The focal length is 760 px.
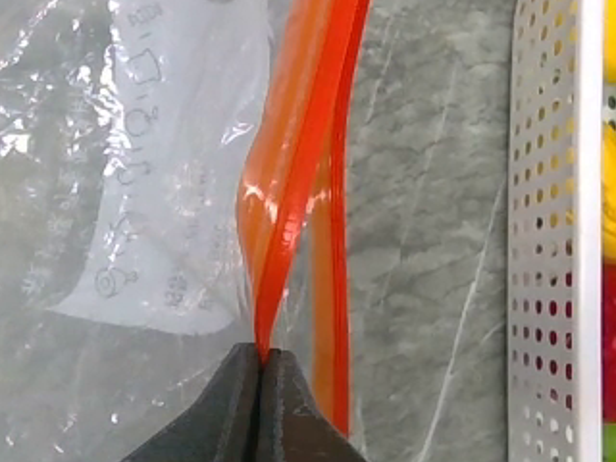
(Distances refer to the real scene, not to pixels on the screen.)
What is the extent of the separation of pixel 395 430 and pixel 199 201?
131 millimetres

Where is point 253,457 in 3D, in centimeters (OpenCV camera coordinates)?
(-0.7, 2.9, 9.6)

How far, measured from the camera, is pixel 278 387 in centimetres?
11.7

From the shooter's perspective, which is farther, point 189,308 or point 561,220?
point 189,308

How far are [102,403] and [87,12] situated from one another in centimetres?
15.3

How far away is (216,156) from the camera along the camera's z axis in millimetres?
312

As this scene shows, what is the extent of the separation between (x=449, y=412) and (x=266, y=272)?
0.742 feet

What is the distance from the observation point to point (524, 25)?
13.35 inches

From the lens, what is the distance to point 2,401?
0.908ft

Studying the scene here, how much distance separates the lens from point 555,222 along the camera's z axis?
288mm

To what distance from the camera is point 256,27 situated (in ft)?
1.057

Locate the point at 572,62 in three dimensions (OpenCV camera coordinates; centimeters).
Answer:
(9.7, -6.1, 28.1)

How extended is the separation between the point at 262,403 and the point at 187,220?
19.9cm

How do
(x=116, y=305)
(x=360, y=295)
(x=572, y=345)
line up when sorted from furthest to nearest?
(x=360, y=295) → (x=116, y=305) → (x=572, y=345)

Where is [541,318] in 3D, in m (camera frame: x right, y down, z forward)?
(0.091, 0.034, 0.294)

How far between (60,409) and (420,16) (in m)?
0.230

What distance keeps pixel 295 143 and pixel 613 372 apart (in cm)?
21.0

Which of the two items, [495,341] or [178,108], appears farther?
[495,341]

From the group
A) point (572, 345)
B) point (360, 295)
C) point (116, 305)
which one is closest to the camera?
point (572, 345)

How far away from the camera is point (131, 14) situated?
30.5cm

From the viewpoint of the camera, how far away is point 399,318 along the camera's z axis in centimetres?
33.2

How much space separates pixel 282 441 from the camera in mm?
94

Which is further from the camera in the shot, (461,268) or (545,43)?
(461,268)
